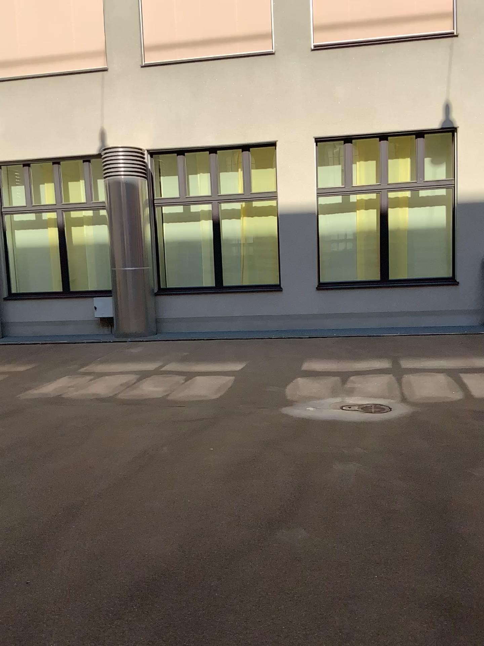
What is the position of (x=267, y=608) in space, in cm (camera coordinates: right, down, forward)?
(10, 117, 219)

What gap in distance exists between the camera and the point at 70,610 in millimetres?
2229

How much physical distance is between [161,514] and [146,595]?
0.79 m

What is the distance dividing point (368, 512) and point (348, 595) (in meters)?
0.83

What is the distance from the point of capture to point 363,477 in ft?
11.8

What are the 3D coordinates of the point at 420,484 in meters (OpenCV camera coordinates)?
(1.13, 1.03, 3.40)

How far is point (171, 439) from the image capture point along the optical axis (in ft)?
15.0

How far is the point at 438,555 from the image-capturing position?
101 inches

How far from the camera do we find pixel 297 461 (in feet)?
12.9

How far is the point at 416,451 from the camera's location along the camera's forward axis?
4012 mm

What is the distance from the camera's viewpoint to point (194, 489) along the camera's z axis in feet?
11.3

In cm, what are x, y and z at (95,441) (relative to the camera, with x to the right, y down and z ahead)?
(-124, 102, 454)

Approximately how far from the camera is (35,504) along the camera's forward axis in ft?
10.9

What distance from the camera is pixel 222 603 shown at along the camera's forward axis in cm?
224

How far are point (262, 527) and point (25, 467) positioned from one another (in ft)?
6.71
